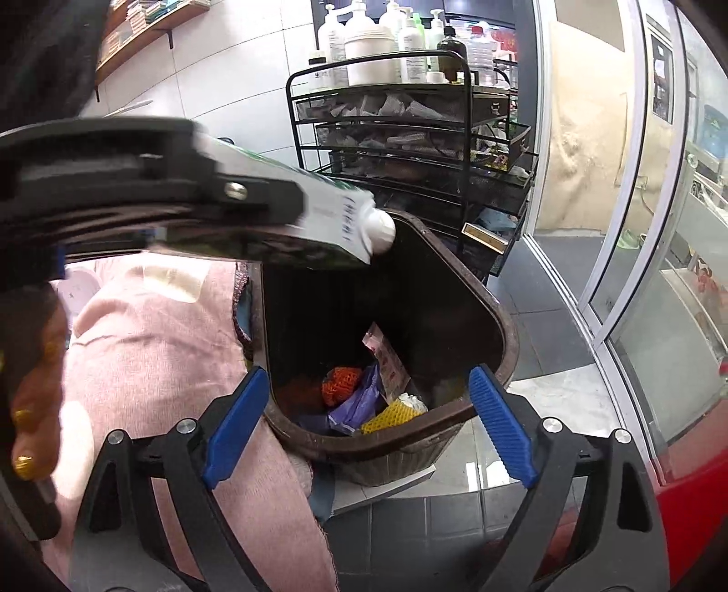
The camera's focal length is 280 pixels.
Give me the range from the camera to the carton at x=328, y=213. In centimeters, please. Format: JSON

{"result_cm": 12.2}

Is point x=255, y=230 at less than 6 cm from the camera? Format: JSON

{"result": false}

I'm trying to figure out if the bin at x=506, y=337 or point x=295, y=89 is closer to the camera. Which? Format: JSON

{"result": "bin at x=506, y=337"}

